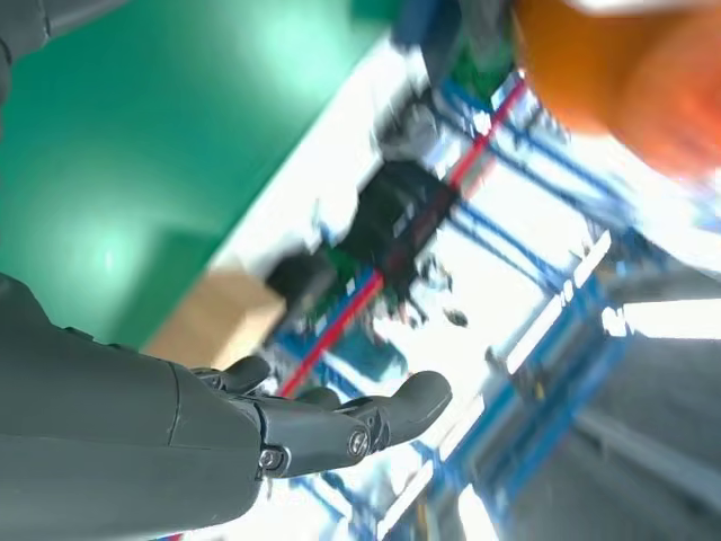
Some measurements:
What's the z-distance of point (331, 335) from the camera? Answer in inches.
101.6
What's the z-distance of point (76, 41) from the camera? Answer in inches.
15.0
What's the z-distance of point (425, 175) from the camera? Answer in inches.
73.9
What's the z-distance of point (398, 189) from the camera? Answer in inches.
74.5
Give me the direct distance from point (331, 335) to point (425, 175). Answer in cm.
107.5
